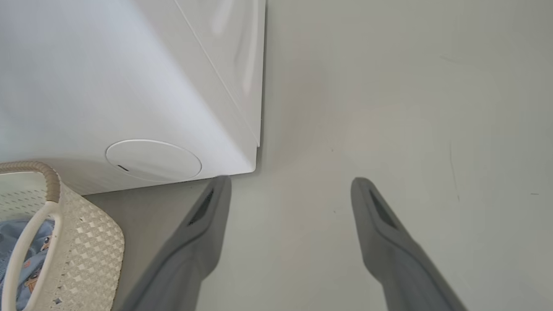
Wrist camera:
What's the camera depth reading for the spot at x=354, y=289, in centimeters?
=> 31.0 cm
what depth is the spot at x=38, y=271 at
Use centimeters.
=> 39.6 cm
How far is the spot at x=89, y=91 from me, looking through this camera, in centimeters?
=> 24.9 cm
